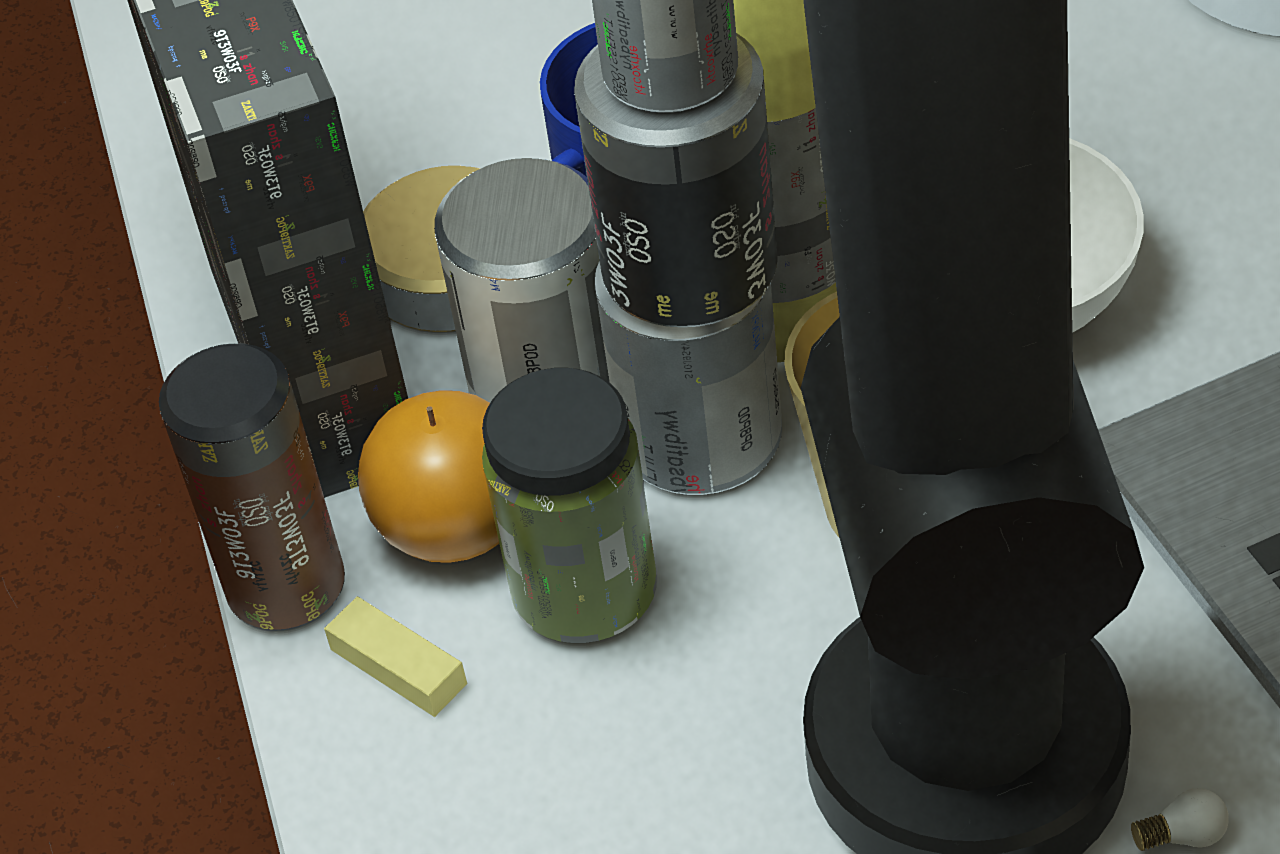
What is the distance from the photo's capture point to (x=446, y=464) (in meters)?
1.102

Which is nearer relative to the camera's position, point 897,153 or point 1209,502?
point 897,153

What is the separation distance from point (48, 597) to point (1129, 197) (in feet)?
3.779

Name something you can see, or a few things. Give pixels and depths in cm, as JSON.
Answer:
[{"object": "box", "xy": [278, 209], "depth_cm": 105.0}, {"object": "jar", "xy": [569, 504], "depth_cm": 104.1}]

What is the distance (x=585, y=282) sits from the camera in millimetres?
1131

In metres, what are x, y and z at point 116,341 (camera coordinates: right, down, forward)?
(-0.452, -0.074, 2.257)

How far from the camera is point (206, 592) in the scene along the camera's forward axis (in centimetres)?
206.7

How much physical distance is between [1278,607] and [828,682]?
0.192 m

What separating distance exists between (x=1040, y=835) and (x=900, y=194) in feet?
1.069

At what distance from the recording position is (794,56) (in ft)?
3.518

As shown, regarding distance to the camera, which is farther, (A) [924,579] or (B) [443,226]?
(B) [443,226]

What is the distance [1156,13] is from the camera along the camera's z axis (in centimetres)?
134.2

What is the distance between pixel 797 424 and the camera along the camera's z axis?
1.184m

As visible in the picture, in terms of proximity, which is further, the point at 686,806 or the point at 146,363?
the point at 146,363

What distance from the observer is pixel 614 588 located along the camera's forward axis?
3.565ft

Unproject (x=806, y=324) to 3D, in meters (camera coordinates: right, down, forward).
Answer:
(0.070, -0.043, 1.093)

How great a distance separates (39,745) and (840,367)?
121.5 centimetres

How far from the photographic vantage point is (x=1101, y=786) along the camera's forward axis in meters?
1.006
